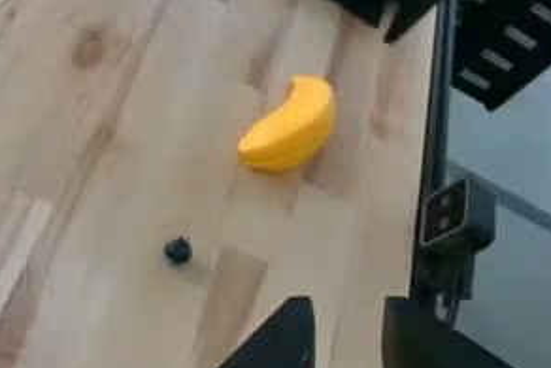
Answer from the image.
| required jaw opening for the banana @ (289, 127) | 4 cm |
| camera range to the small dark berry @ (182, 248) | 34 cm |
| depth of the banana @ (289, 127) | 39 cm |
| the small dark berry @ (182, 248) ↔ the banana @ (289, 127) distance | 11 cm |
